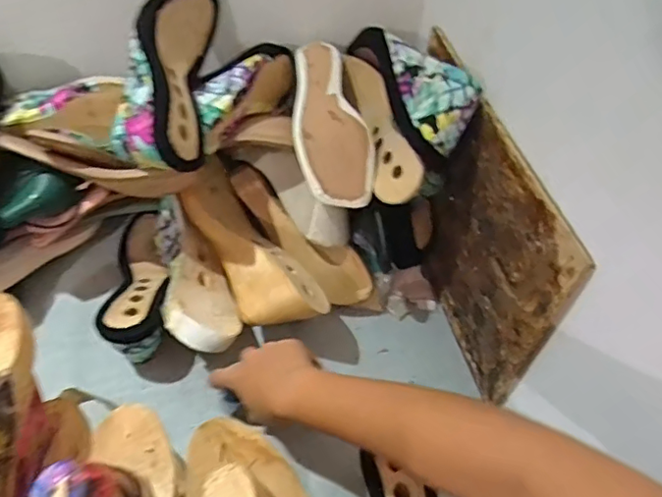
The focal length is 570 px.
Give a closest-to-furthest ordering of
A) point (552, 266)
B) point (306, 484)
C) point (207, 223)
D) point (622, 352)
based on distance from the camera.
1. point (622, 352)
2. point (552, 266)
3. point (306, 484)
4. point (207, 223)

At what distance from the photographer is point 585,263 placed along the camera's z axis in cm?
44.3

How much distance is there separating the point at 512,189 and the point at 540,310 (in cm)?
11.6

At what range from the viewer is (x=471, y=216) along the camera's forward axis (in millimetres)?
616

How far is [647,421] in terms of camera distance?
0.401 m

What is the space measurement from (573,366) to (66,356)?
537mm

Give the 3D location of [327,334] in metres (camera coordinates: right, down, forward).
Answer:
(-0.004, 0.104, 0.689)

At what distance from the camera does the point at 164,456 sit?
43.7 centimetres

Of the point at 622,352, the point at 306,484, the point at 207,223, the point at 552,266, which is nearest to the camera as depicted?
the point at 622,352

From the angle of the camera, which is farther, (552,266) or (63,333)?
(63,333)

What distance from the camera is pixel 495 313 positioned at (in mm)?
594

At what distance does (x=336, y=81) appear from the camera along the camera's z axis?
0.654 meters

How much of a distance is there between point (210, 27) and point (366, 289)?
1.168 feet

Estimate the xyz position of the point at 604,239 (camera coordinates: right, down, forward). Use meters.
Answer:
(0.239, -0.008, 0.495)

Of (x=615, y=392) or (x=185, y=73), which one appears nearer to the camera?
(x=615, y=392)

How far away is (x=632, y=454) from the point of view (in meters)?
0.416

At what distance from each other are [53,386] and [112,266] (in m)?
0.158

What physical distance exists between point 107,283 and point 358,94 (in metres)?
0.386

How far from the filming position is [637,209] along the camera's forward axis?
0.439m

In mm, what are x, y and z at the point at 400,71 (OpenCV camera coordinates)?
(73, -188, 601)

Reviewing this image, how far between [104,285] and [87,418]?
0.781 feet

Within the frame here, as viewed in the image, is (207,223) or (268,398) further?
(207,223)

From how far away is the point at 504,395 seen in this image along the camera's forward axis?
59.9cm
